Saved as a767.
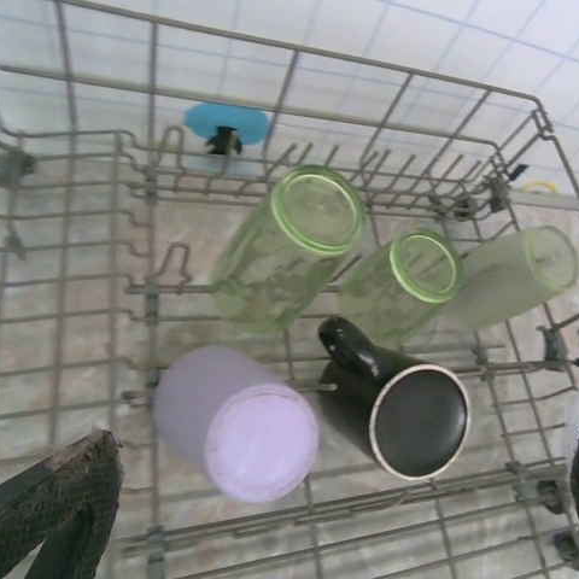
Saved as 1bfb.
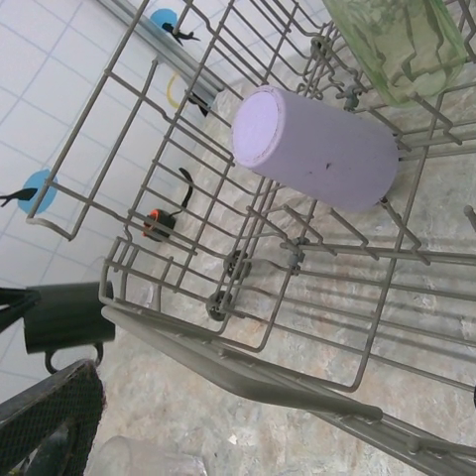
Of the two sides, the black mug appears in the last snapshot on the left.
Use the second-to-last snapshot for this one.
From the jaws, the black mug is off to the right as seen in the photo.
